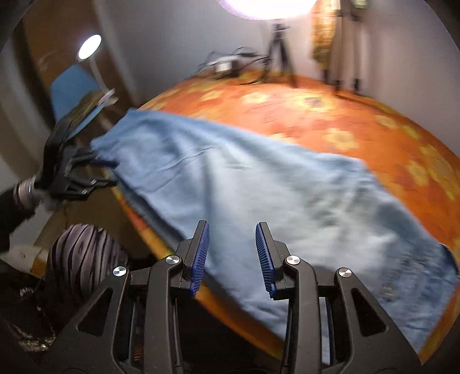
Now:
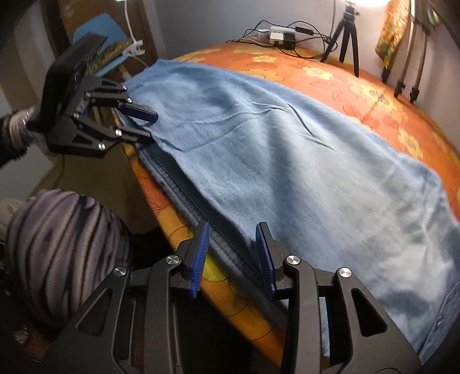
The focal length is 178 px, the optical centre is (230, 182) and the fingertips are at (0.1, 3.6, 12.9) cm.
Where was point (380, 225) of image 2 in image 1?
[286, 218]
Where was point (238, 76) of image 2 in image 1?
[185, 123]
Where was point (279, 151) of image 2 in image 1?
[207, 182]
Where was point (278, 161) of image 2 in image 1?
[207, 188]
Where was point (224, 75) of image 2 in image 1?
[175, 125]
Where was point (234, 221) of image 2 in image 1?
[182, 230]
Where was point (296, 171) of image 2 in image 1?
[218, 193]
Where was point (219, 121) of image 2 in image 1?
[172, 166]
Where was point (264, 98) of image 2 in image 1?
[201, 141]
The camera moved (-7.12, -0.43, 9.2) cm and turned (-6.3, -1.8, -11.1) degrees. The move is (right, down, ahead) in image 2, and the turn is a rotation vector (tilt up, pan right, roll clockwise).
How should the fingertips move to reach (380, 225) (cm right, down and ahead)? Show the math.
In image 1: (286, 218)
Lens distortion: too large to triangulate
Depth by eye ≈ 11.3 cm
Right of the camera ≈ 13.4 cm
Down from the camera ≈ 3.8 cm
Offset = (right, down, depth) - fingertips = (13.4, 3.8, 11.3) - (0.1, 3.6, 12.9) = (13.3, 0.2, -1.6) cm
Between the fingers? no
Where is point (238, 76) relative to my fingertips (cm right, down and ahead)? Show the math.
In image 1: (185, 123)
Lens distortion: too large to triangulate
Depth by eye ≈ 26.3 cm
Right of the camera ≈ 1.3 cm
Down from the camera ≈ -17.9 cm
Offset = (right, down, depth) - fingertips = (1.3, -17.9, 26.3) - (0.1, 3.6, 12.9) = (1.2, -21.5, 13.4) cm
Between the fingers? no
